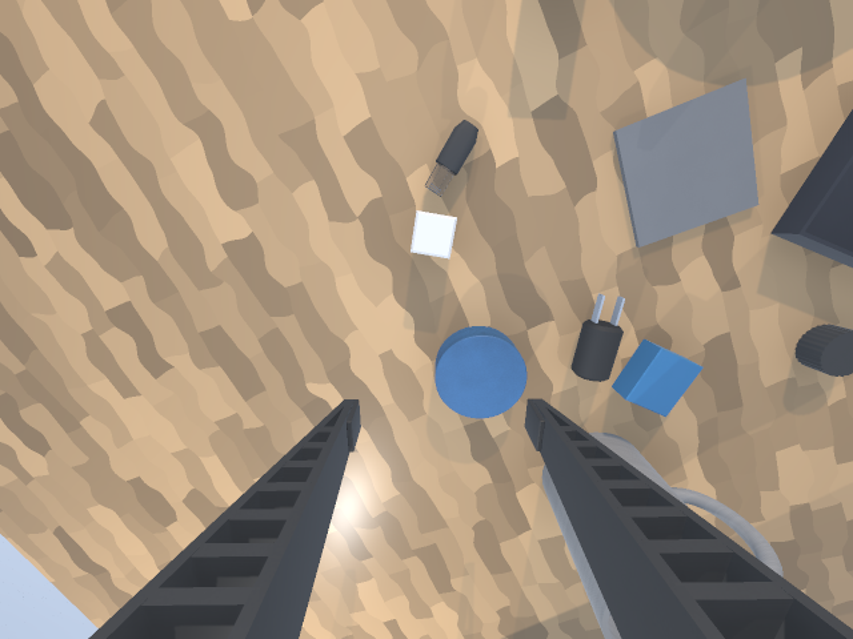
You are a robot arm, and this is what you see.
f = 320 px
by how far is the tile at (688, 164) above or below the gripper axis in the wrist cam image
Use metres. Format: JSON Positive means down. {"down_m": -0.123}
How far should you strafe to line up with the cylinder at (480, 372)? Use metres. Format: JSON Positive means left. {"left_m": -0.028}
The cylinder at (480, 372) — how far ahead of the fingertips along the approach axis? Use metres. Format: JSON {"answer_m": 0.053}
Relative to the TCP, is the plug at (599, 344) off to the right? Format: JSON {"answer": true}
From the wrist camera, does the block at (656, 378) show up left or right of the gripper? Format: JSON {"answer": "right"}
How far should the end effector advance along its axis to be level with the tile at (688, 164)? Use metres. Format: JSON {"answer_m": 0.068}
